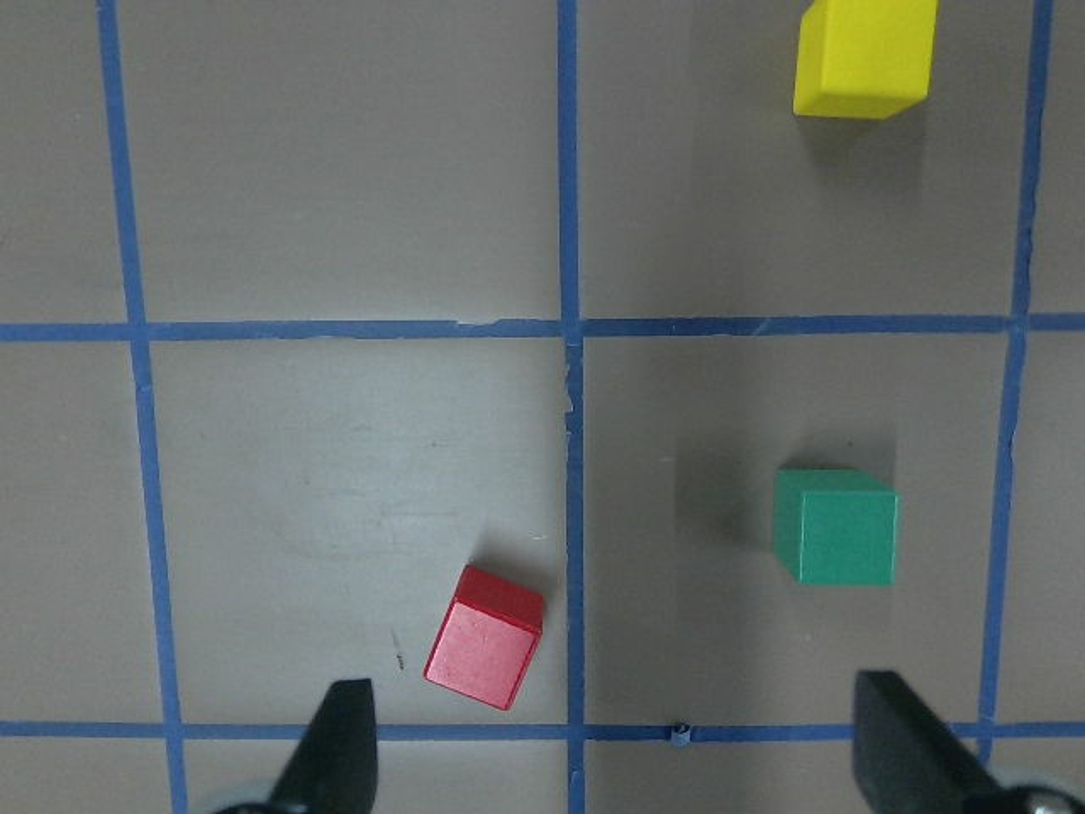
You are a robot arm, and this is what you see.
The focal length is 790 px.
The span of the red block from edge to edge is 4.9 cm.
From the viewpoint of this photo, the yellow cube is 36.0 cm away.
